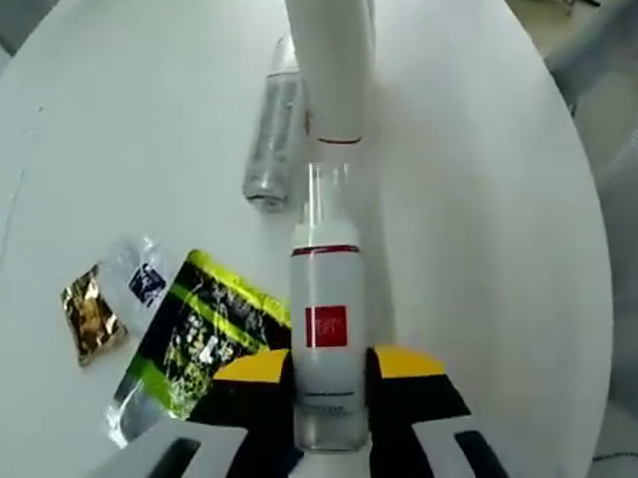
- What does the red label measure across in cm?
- 1.4 cm
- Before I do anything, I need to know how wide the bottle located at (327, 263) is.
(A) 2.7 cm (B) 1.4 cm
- A
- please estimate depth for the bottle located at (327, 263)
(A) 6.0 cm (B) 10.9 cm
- B
